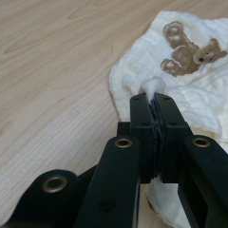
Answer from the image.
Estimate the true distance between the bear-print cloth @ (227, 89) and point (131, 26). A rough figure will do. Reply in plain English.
I get 5 inches.
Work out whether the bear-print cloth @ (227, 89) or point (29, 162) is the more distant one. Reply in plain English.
Probably the bear-print cloth @ (227, 89).
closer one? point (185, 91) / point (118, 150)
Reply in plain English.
Point (118, 150) is nearer the lens.
